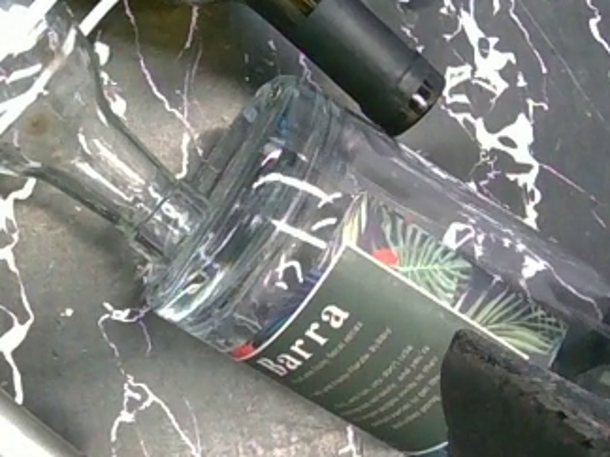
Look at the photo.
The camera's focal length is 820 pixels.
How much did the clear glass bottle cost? Can't tell from the photo.
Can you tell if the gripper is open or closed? No, too little of it shows.
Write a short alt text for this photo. A clear glass bottle with a leafy label lies on a dark marbled surface beside the neck of a dark bottle.
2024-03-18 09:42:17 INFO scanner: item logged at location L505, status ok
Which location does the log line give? L505
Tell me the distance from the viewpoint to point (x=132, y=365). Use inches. 12.0 inches
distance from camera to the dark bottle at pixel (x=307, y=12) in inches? 11.3 inches
